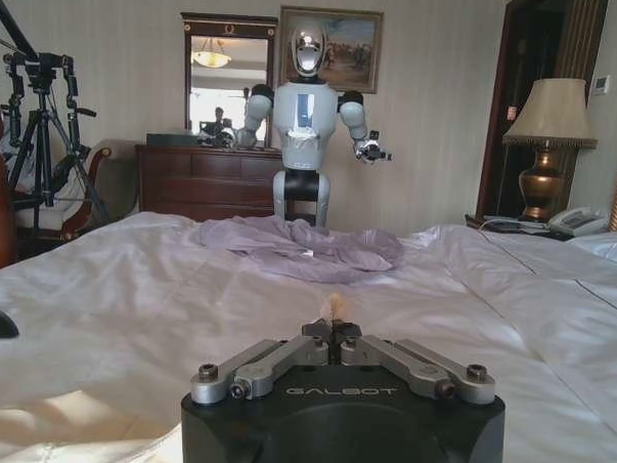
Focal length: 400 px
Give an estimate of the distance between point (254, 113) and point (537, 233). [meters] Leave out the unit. 1.40
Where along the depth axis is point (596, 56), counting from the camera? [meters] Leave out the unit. 2.10
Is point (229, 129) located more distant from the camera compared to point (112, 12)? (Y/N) N
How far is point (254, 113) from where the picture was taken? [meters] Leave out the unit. 1.84
